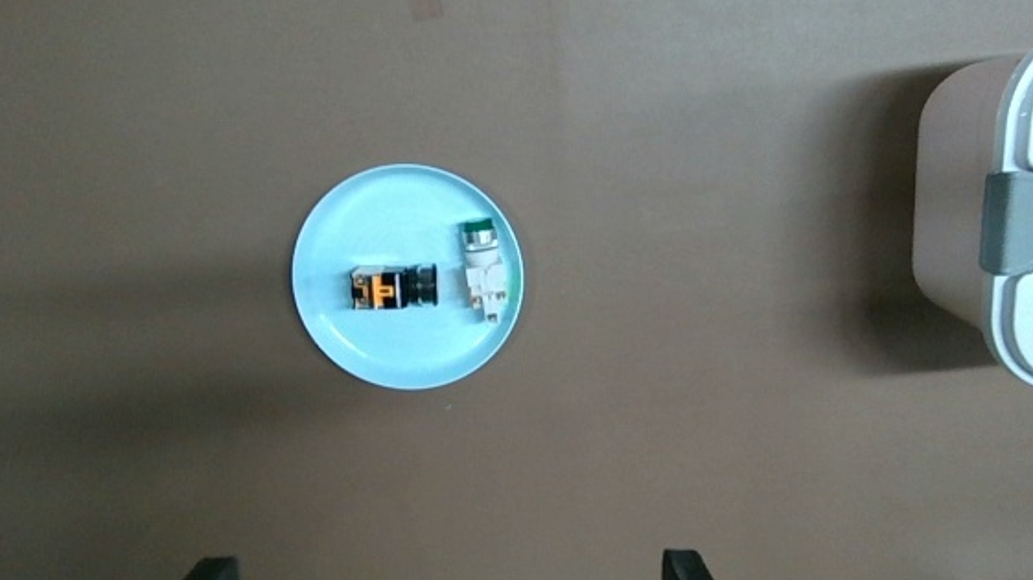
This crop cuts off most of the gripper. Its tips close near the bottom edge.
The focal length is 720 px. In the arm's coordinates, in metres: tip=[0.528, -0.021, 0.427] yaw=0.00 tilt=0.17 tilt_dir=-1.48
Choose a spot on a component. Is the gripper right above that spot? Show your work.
Component: at (481, 243)
Going straight down, the gripper lands at: (480, 248)
Offset right in the picture ≈ 0.001 m
Offset up in the picture ≈ 0.003 m
Picture right, in the arm's axes = (cos(yaw), sin(yaw)) = (cos(0.00), sin(0.00)) = (1.000, 0.000)
Picture up, in the arm's axes = (-sin(yaw), cos(yaw)) = (0.000, 1.000)
Move = offset right · picture right + offset up · picture up = 0.001 · (1.000, 0.000) + 0.003 · (0.000, 1.000) = (0.001, 0.003) m
Target = tip + move = (0.528, -0.021) + (0.001, 0.003) = (0.529, -0.018) m
Distance to move = √(0.001² + 0.003²) = 0.003 m
Lined up (within 0.02 m)? 0.003 < 0.02, so yes
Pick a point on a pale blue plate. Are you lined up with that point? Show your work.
Pale blue plate: at (394, 216)
Going straight down, the gripper lands at: (480, 248)
Offset right in the picture ≈ -0.068 m
Offset up in the picture ≈ 0.023 m
Picture right, in the arm's axes = (cos(yaw), sin(yaw)) = (cos(0.00), sin(0.00)) = (1.000, 0.000)
Picture up, in the arm's axes = (-sin(yaw), cos(yaw)) = (0.000, 1.000)
Move = offset right · picture right + offset up · picture up = -0.068 · (1.000, 0.000) + 0.023 · (0.000, 1.000) = (-0.068, 0.023) m
Target = tip + move = (0.528, -0.021) + (-0.068, 0.023) = (0.460, 0.002) m
Distance to move = √((-0.068)² + 0.023²) = 0.072 m
Lined up (within 0.02 m)? 0.072 ≥ 0.02, so no
